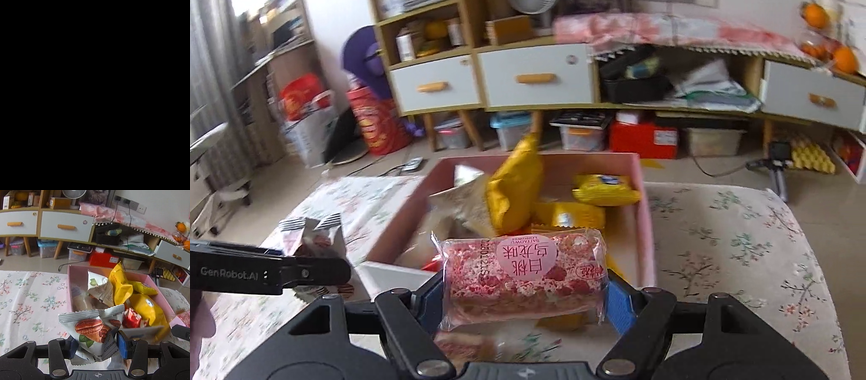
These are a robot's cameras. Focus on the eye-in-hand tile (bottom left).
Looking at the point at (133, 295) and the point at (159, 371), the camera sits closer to the point at (159, 371).
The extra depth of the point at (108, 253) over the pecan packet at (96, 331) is 93.7 centimeters.
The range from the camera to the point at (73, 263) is 105.9 centimeters.
